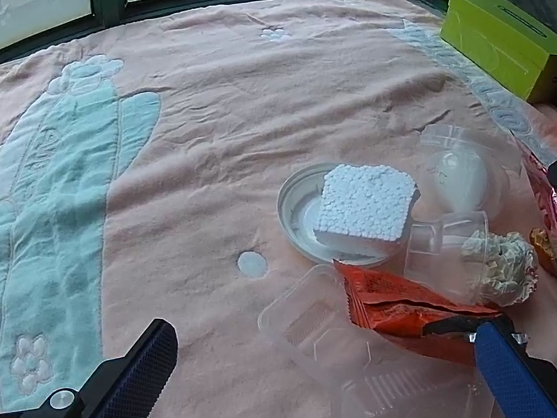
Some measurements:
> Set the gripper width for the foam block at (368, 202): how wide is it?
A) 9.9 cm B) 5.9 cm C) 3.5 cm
B
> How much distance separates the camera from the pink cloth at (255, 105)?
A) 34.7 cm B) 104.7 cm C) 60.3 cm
A
